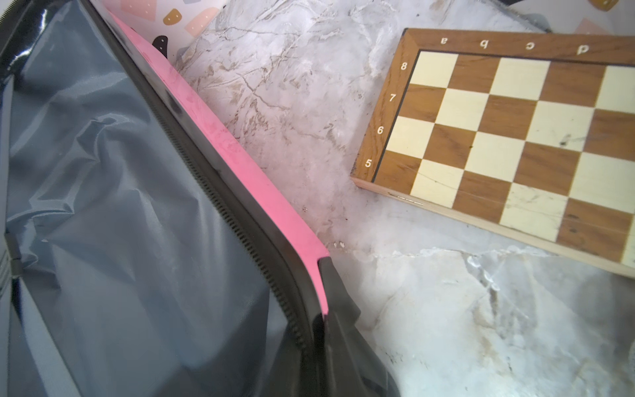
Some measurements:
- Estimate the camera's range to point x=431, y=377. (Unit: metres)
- It's roughly 0.152 metres from the lens.
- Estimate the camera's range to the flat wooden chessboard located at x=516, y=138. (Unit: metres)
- It's roughly 0.136 metres from the lens.
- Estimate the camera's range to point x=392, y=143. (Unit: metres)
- It's roughly 0.162 metres from the lens.
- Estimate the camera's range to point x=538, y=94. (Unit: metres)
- It's roughly 0.136 metres from the lens.
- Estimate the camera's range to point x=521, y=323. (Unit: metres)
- It's roughly 0.141 metres from the lens.
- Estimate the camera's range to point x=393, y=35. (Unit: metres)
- It's roughly 0.211 metres from the lens.
